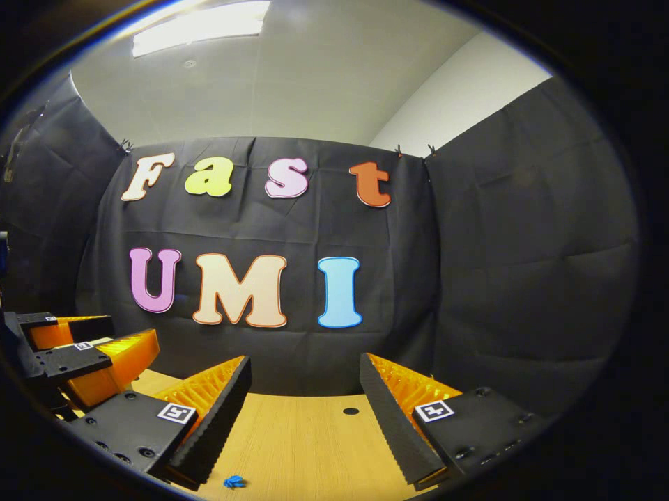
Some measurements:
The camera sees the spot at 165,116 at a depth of 1586 millimeters.
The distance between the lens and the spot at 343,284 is 818 millimeters.
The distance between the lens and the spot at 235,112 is 1885 millimeters.
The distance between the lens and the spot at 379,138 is 2277 millimeters.
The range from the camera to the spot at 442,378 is 684 millimeters.
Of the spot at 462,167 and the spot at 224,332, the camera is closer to the spot at 224,332.
